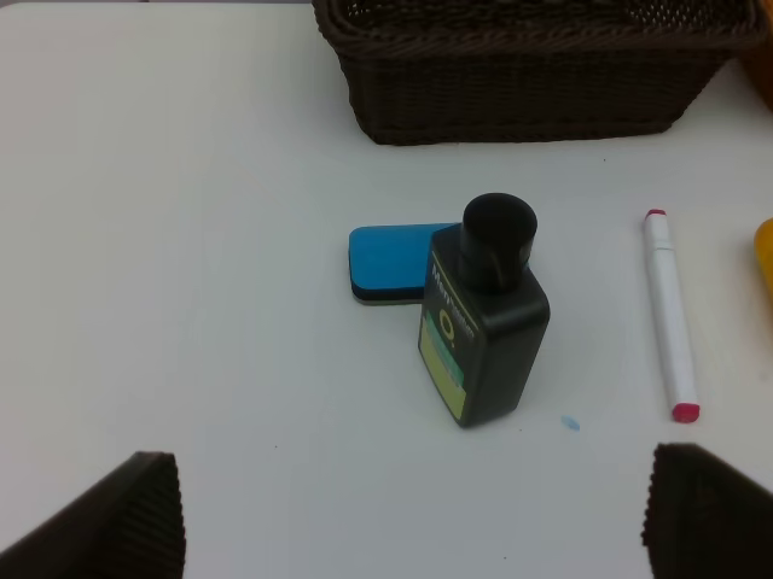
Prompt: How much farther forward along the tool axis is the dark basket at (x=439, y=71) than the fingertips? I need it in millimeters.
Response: 372 mm.

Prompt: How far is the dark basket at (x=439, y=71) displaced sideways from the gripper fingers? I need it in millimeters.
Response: Right: 27 mm.

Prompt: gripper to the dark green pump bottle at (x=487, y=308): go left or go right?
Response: Right.

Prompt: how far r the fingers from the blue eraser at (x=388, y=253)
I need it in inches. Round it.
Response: 13 in.

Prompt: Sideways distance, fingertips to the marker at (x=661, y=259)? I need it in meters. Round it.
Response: Right: 0.17 m.

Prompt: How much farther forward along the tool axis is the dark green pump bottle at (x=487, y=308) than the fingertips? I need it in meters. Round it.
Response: 0.19 m.

